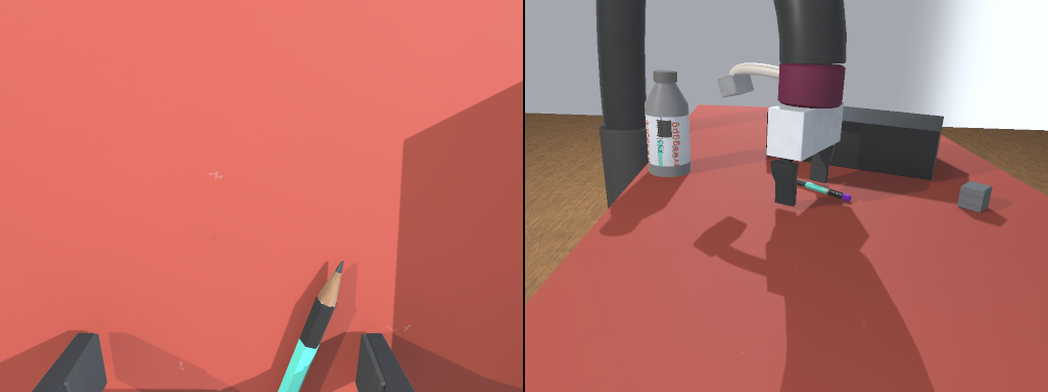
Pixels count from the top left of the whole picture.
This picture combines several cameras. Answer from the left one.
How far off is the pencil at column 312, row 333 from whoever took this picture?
I'd estimate 4.9 in.

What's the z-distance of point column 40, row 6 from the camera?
That's 3.9 in.

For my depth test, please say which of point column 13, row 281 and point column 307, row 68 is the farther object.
Point column 13, row 281, by depth.

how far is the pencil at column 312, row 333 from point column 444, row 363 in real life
Just about 2.2 in.

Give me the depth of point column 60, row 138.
Roughly 4.4 in.

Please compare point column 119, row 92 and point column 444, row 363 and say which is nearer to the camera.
It's point column 119, row 92.

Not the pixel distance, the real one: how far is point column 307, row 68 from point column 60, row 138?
About 3.1 in.

